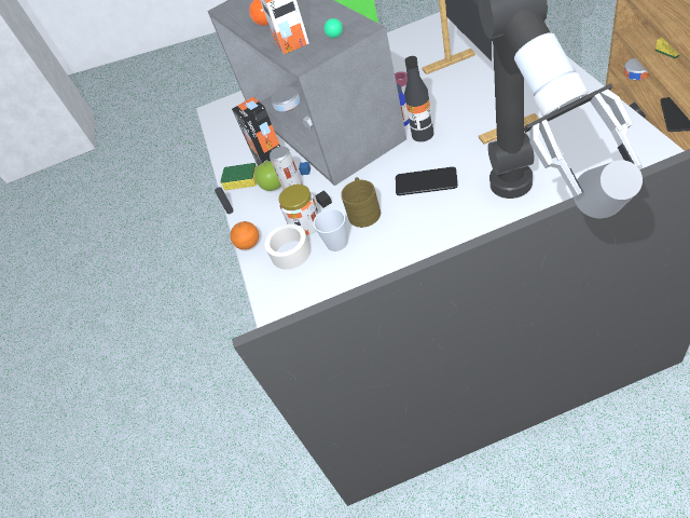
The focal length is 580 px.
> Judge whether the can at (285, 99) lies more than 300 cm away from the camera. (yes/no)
no
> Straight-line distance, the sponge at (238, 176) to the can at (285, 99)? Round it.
32 cm
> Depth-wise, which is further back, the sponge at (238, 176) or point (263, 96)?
point (263, 96)
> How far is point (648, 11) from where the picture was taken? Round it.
169 cm
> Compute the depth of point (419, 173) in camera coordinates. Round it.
148 cm
